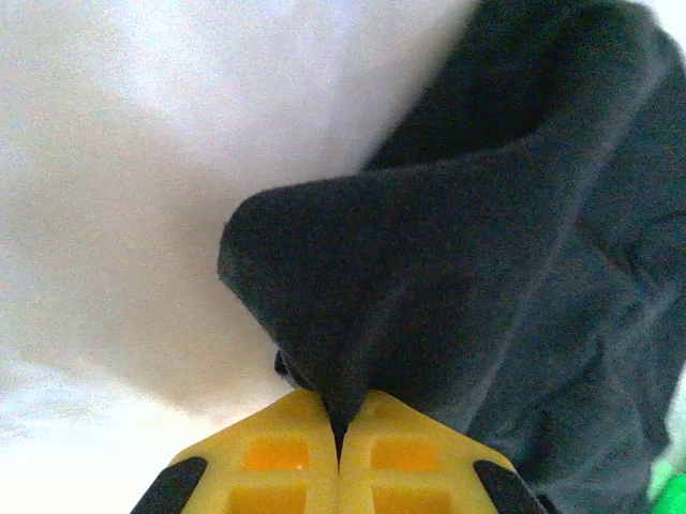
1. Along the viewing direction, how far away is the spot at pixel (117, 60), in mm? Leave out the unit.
61
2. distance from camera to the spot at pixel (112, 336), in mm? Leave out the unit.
75
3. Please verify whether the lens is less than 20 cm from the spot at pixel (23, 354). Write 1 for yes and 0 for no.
1
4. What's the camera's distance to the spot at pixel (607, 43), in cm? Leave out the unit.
10.9
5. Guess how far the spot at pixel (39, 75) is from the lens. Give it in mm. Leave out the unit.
57
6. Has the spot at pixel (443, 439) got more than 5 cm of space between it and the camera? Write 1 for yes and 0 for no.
1
